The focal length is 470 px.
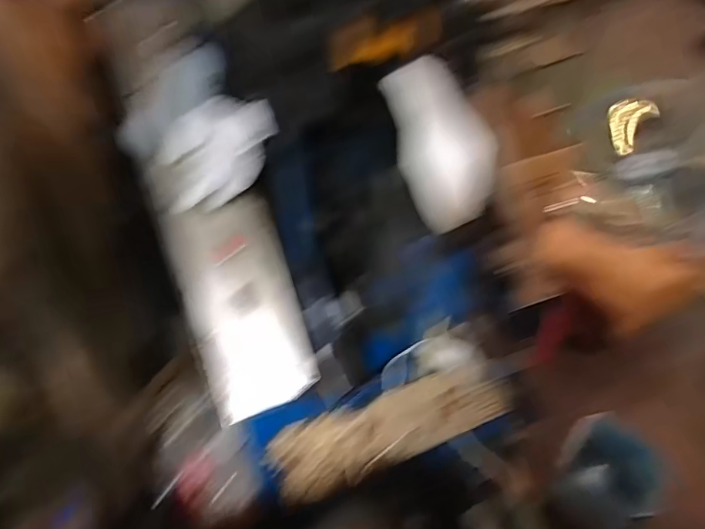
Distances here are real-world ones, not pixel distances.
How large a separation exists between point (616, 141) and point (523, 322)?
0.692 meters

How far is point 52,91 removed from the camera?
75.4cm

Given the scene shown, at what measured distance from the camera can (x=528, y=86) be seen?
2107 millimetres

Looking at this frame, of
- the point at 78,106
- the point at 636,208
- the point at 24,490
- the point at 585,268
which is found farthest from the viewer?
the point at 585,268

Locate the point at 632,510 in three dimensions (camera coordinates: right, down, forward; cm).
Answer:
(65.1, 56.9, 105.9)

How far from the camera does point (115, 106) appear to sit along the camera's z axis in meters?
0.824

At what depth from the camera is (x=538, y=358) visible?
1.260 m

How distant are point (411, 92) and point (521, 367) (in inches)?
38.73

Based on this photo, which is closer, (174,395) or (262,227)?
(262,227)

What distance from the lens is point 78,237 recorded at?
806mm

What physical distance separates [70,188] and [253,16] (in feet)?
1.390

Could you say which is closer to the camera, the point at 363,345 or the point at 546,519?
the point at 363,345

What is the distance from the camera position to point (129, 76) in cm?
82.5

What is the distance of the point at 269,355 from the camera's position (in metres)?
0.790

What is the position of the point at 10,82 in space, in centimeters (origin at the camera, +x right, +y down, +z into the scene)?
(-49.9, -26.5, 70.2)

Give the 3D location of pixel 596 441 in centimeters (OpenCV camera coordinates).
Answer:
(59.4, 43.0, 111.4)

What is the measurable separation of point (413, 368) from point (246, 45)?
58.8 cm

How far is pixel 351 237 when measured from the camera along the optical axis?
3.037 ft

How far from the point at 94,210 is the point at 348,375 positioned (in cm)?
53.6

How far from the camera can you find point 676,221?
4.847ft

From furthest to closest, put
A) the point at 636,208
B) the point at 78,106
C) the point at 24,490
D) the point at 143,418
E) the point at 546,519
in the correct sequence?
the point at 636,208 → the point at 546,519 → the point at 143,418 → the point at 78,106 → the point at 24,490

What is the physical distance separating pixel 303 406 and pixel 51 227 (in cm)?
50.7

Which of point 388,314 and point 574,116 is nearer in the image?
point 388,314
